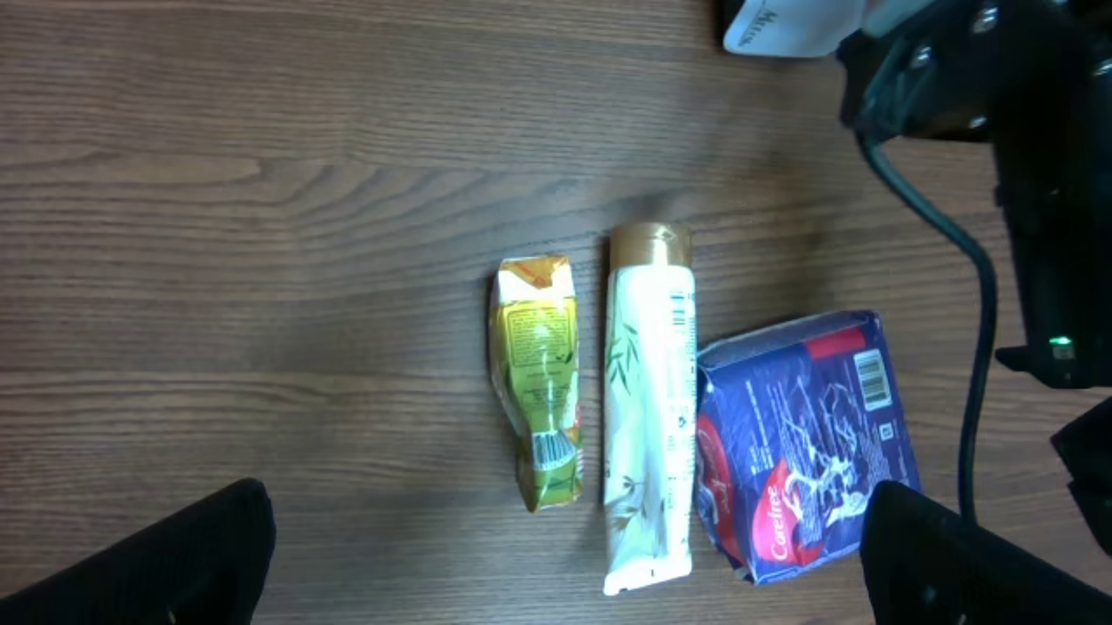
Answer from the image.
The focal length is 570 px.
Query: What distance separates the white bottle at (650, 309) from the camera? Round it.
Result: The white bottle at (650, 309) appears at a camera distance of 31 centimeters.
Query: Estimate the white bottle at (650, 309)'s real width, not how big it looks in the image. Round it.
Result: The breadth of the white bottle at (650, 309) is about 5 centimeters.
